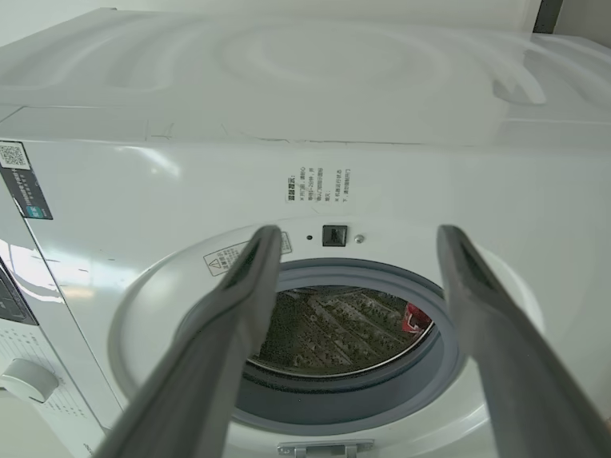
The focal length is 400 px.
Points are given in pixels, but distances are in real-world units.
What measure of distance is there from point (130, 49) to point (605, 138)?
1.644 feet

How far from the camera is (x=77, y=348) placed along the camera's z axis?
1.428 feet

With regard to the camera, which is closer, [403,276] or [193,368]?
[193,368]

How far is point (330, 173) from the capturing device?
0.972 ft

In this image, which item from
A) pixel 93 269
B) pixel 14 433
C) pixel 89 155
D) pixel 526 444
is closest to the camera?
pixel 526 444

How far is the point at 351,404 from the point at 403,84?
1.509 ft

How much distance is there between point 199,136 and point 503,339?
0.258m

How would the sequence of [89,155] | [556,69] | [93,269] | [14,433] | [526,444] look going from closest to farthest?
[526,444] → [89,155] → [93,269] → [556,69] → [14,433]

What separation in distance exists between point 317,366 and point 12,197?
49.1cm

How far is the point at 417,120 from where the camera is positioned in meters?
0.321

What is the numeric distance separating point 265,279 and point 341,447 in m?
0.606

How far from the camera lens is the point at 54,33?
1.734 ft

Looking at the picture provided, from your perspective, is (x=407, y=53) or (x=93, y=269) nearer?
(x=93, y=269)

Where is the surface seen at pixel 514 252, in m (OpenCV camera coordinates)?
(0.190, 0.022, 0.341)

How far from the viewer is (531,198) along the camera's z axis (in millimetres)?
306

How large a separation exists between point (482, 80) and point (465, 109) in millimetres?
112

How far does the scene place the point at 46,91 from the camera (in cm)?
35.3

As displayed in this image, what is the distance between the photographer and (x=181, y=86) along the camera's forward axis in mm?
374

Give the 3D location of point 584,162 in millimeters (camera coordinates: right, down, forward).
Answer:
(220, -52, 285)

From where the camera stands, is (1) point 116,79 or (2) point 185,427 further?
(1) point 116,79

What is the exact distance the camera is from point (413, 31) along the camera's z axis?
0.662 metres

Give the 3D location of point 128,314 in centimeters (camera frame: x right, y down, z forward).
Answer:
(-17.4, 8.4, 41.6)

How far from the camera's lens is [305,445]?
1.981ft
